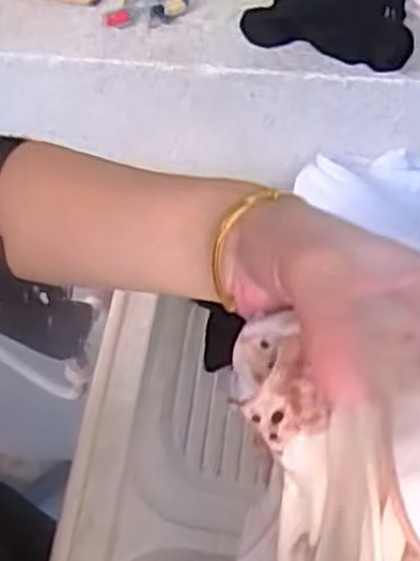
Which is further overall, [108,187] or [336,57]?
[336,57]

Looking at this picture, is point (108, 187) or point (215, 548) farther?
point (215, 548)

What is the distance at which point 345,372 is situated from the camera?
27.1 centimetres

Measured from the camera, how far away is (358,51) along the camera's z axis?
0.775 m

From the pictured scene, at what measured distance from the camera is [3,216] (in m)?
0.432

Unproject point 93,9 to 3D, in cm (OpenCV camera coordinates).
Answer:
(-11.5, -26.7, 83.5)

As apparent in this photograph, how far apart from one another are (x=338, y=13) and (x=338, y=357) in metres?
0.583

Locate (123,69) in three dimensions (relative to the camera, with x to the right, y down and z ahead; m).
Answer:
(-0.083, -0.201, 0.804)

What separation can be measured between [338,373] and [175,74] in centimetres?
57.4

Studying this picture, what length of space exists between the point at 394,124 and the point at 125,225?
467mm

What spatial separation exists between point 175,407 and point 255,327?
423 mm

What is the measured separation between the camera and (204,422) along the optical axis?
752 mm

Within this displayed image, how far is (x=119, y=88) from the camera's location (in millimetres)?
820

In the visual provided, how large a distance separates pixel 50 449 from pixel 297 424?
115.8cm

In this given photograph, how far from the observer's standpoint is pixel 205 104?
0.816 m

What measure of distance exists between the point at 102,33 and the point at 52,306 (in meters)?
0.442

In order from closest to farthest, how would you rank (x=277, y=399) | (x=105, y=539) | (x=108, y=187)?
1. (x=277, y=399)
2. (x=108, y=187)
3. (x=105, y=539)

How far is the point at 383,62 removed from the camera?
76.6 centimetres

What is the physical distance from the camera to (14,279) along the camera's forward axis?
452 millimetres

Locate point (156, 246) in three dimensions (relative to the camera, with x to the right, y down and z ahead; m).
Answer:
(-0.025, -0.015, 0.386)

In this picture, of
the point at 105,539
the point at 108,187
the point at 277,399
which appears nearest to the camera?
the point at 277,399

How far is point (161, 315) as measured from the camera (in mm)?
782

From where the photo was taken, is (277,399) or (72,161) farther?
(72,161)
